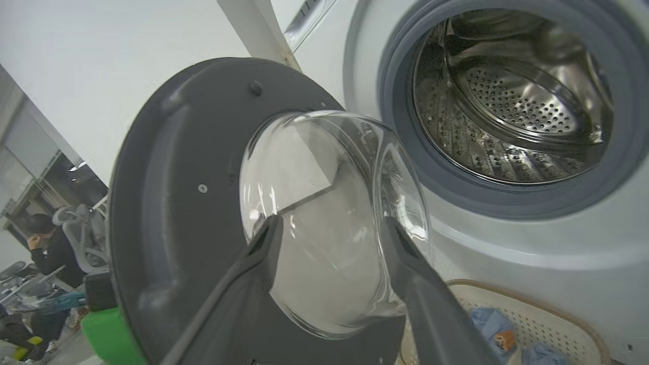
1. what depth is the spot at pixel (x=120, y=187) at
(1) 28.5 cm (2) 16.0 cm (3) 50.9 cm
(2) 16.0 cm
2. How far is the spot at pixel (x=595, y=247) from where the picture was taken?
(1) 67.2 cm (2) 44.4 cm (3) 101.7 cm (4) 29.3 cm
(4) 29.3 cm
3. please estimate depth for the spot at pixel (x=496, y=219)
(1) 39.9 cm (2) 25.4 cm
(1) 39.9 cm
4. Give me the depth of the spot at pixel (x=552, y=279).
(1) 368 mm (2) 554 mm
(1) 368 mm
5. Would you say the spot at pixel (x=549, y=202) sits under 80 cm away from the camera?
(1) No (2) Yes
(2) Yes
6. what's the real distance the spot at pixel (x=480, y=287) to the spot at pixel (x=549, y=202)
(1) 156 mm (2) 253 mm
(2) 253 mm
